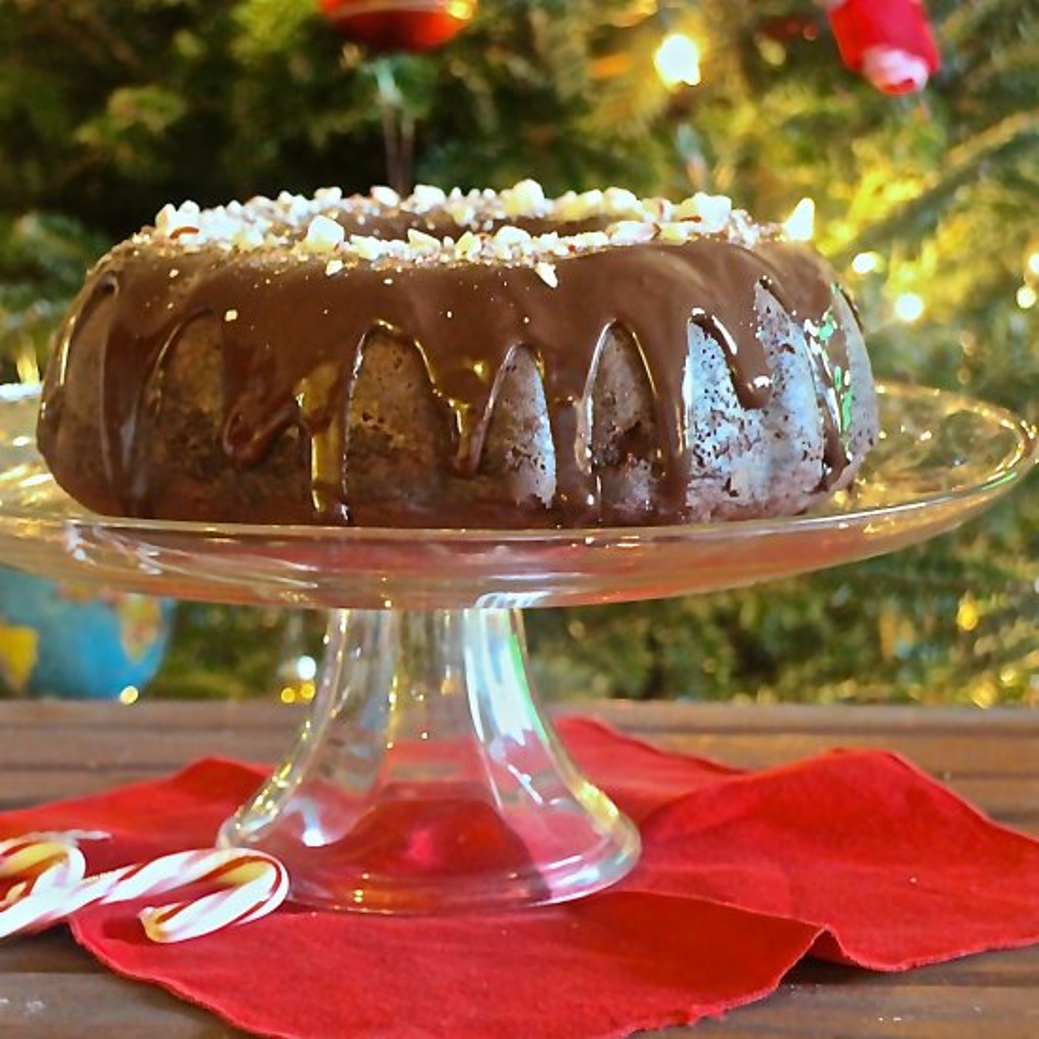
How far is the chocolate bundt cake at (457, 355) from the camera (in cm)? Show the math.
Edges: (47, 371), (873, 371)
Physical size ≈ 22.2 cm
Size in the image = 873 - 47 = 826 px
Focal length ≈ 3460 px
Depth = focal length × physical size / size in the image = 3460 × 22.2 / 826 = 93.0 cm
